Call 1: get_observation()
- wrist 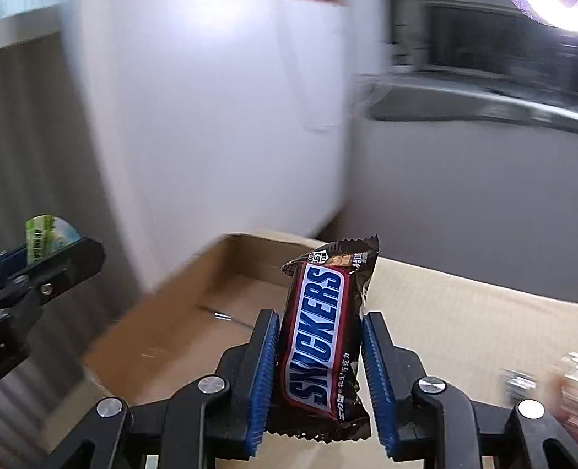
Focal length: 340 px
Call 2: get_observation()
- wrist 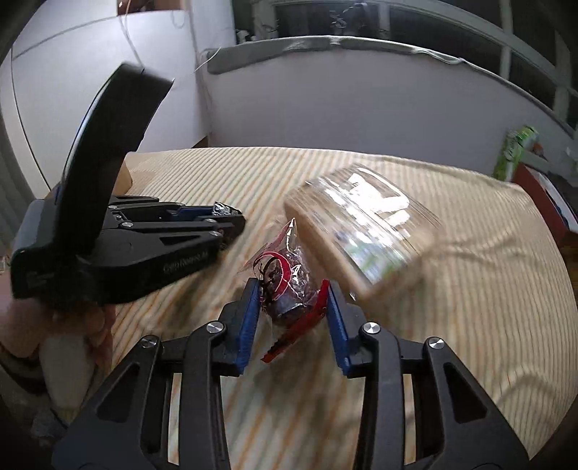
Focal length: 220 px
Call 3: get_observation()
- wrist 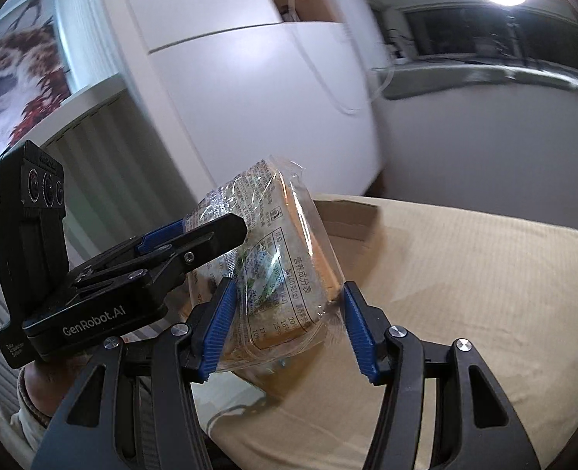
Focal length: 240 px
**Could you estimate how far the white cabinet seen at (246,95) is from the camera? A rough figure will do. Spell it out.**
Fourteen inches.

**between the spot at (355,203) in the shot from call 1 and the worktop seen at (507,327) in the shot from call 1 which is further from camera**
The spot at (355,203) in the shot from call 1.

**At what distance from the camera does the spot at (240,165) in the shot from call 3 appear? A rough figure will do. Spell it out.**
Fifteen inches.

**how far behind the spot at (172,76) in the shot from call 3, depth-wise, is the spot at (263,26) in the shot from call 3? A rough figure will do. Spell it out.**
Three inches.

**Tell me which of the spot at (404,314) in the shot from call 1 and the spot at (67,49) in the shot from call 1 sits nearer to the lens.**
The spot at (67,49) in the shot from call 1.

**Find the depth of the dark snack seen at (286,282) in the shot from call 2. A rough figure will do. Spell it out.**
Four inches.

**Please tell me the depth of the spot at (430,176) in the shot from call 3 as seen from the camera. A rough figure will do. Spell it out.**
Twenty-seven inches.

